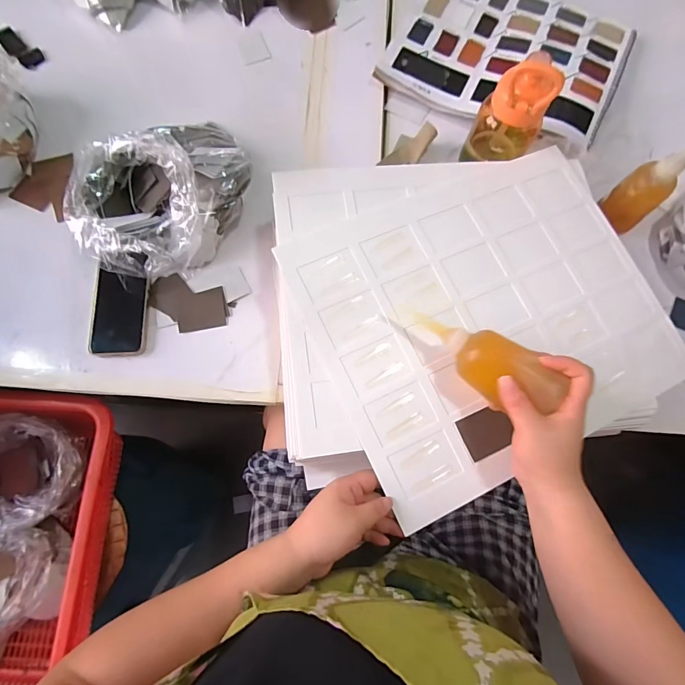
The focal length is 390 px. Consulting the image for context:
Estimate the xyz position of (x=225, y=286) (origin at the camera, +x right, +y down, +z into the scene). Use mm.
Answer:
(-173, -81, 582)

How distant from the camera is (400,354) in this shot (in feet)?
1.477

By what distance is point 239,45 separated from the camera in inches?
28.08

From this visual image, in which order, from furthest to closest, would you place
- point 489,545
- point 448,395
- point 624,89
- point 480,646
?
point 624,89 > point 489,545 > point 448,395 > point 480,646

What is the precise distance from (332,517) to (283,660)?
0.452 ft

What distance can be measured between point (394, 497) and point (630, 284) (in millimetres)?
412

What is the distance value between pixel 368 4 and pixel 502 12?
0.233 m

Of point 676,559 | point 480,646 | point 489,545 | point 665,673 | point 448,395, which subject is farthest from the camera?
point 676,559

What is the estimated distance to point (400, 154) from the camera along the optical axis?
63.6cm

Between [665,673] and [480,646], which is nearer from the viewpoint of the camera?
[480,646]

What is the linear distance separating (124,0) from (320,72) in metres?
0.376

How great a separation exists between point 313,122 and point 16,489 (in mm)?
768

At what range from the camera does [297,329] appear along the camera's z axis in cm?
45.1

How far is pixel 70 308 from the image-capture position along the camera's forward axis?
0.584 meters

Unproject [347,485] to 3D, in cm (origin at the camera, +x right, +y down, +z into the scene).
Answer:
(0.5, 14.6, 39.5)

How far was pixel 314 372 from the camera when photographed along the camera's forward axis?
1.443 ft

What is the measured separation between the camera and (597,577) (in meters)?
0.332

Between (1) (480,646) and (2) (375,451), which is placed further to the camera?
(2) (375,451)

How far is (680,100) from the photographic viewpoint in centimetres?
79.0

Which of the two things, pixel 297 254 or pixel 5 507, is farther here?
pixel 5 507

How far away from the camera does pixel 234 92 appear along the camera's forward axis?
68.7 centimetres

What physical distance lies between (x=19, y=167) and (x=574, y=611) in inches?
35.77

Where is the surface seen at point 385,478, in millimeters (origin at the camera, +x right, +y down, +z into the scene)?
(45, 145, 412)
